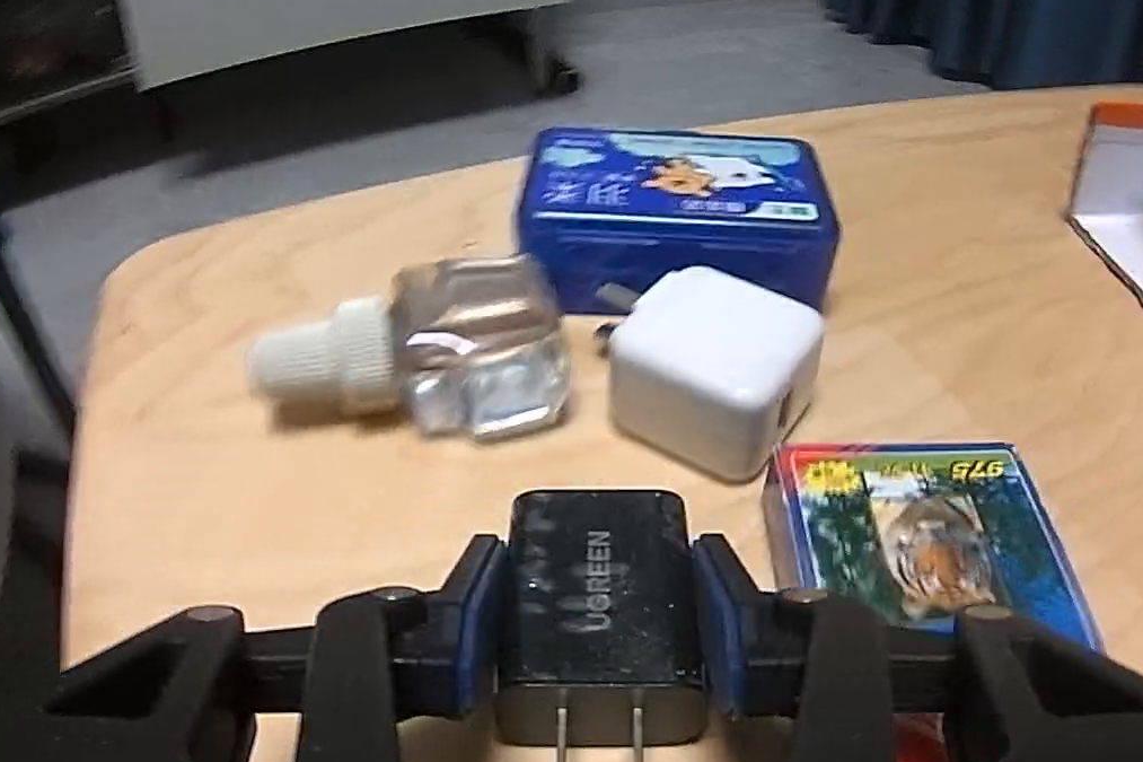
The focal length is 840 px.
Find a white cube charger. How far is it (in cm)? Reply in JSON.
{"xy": [715, 374], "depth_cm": 17.9}
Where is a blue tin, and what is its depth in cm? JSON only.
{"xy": [682, 227], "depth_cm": 22.3}
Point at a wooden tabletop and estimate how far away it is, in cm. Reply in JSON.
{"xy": [998, 295], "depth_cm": 25.1}
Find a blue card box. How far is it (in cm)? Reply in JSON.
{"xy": [930, 543], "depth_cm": 15.4}
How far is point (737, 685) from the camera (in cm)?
10.2
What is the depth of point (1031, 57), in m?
1.252
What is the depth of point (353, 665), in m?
0.085
